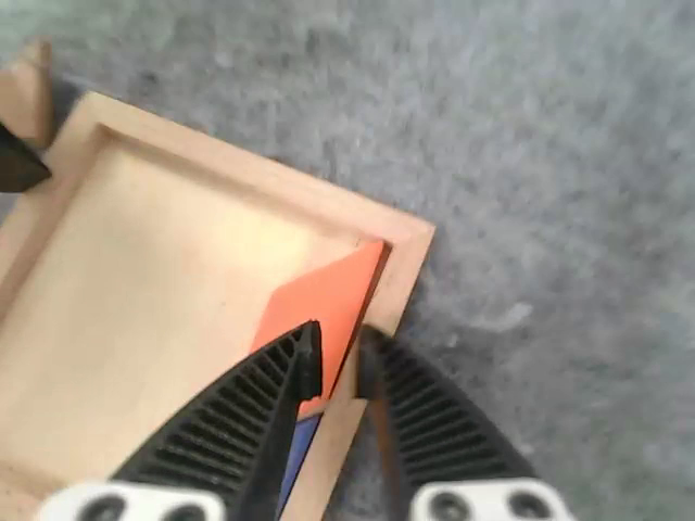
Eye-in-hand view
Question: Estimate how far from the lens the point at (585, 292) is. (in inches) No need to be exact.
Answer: 6in

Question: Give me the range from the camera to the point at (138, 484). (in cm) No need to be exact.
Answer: 7cm

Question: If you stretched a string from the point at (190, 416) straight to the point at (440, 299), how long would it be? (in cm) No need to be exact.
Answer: 9cm

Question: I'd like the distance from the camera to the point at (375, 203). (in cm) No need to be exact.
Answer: 15cm

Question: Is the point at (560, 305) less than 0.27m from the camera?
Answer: yes

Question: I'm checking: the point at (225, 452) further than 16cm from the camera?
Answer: no

